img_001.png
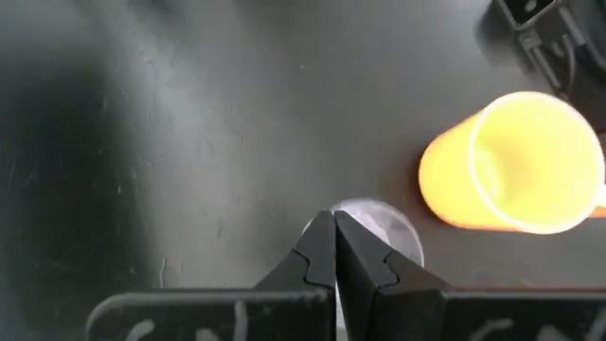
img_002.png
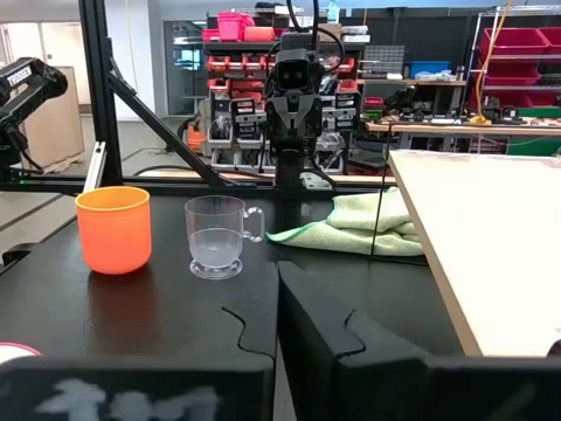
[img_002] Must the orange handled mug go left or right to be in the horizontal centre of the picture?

Right

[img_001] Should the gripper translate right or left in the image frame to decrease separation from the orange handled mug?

Right

